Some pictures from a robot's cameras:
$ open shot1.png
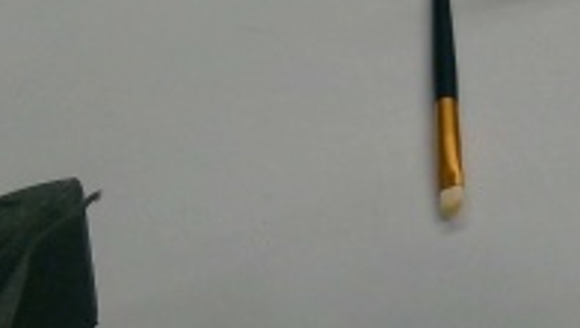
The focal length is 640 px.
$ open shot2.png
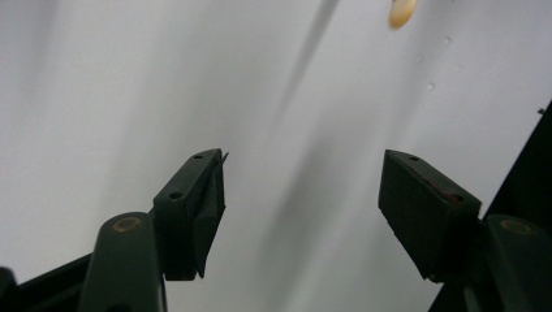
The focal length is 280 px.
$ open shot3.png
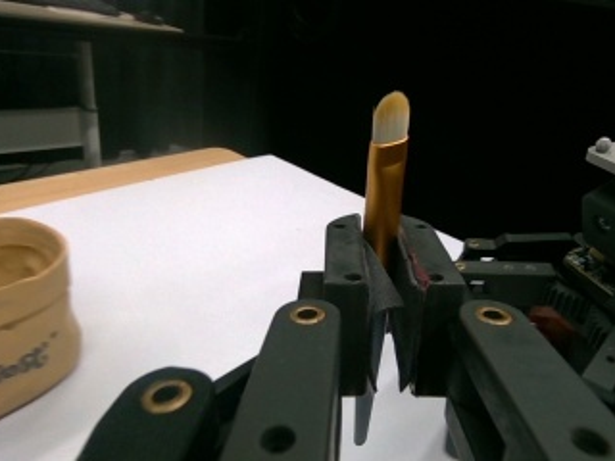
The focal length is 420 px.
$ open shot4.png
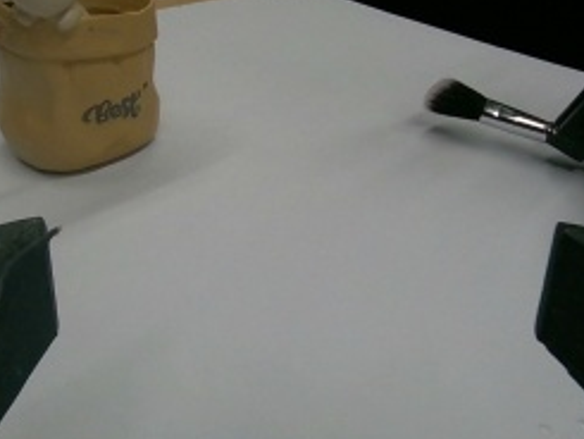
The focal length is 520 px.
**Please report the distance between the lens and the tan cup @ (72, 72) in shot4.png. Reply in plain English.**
Relative to the camera, the tan cup @ (72, 72) in shot4.png sits at a depth of 22.3 cm.

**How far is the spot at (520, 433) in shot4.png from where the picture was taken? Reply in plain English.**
From the lens, the spot at (520, 433) in shot4.png is about 17.7 cm away.

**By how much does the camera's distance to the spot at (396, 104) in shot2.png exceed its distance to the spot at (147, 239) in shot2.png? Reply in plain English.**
The distance from the camera to the spot at (396, 104) in shot2.png exceeds that to the spot at (147, 239) in shot2.png by 8.3 cm.

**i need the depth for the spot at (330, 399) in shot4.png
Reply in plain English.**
From the lens, the spot at (330, 399) in shot4.png is about 17.5 cm away.

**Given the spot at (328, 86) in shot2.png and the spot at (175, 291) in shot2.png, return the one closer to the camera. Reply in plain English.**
Between the spot at (328, 86) in shot2.png and the spot at (175, 291) in shot2.png, the one that comes first in depth is the spot at (328, 86) in shot2.png.

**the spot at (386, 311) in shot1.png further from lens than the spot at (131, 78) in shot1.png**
No

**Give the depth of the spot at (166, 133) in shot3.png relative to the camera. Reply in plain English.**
The camera is separated from the spot at (166, 133) in shot3.png by 218.4 cm.

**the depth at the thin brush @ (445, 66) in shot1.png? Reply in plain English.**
The thin brush @ (445, 66) in shot1.png lies at roughly 21.0 cm from the camera.

